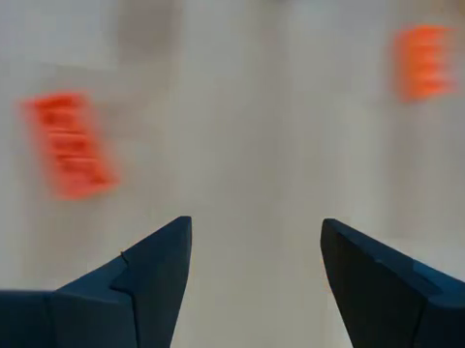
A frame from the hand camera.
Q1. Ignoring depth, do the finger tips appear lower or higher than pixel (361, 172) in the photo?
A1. Lower.

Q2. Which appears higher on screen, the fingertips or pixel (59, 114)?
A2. Pixel (59, 114).

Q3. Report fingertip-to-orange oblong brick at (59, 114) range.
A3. 0.17 m.

